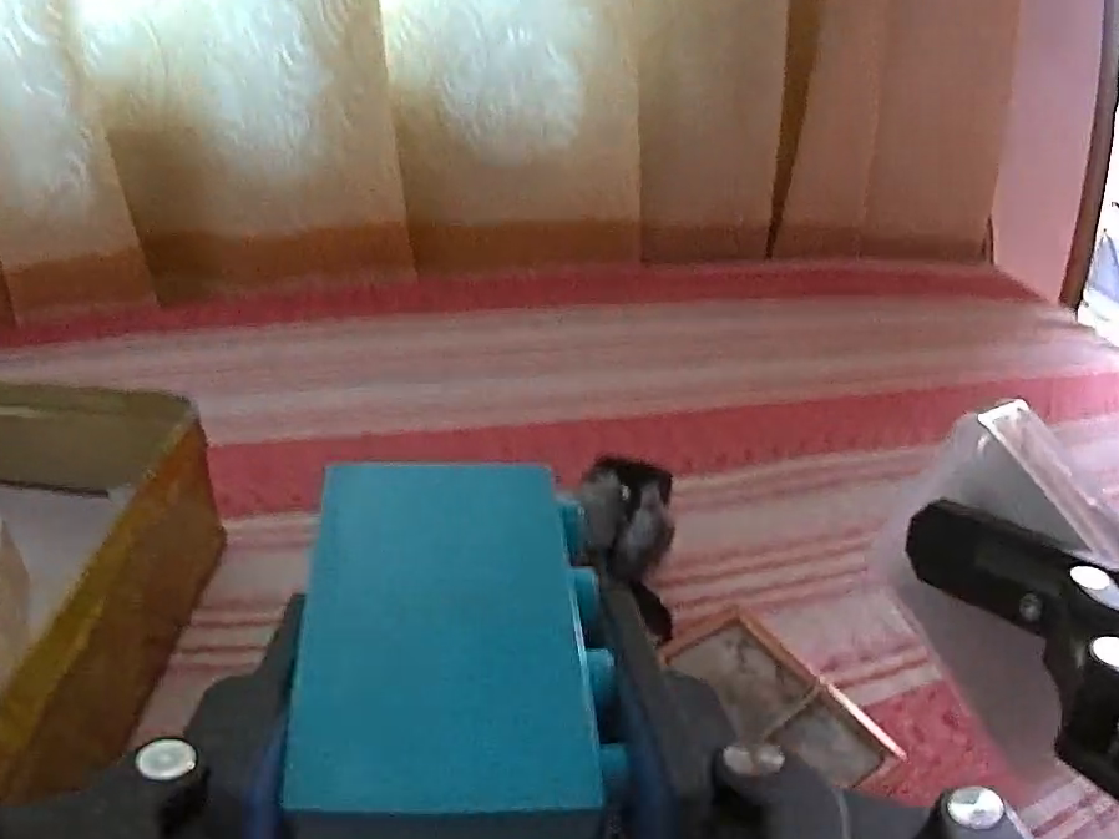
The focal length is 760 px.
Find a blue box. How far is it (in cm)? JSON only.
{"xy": [442, 731], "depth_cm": 8.6}
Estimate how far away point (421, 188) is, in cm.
44.5
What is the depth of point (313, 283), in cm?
45.2
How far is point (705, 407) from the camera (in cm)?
33.4
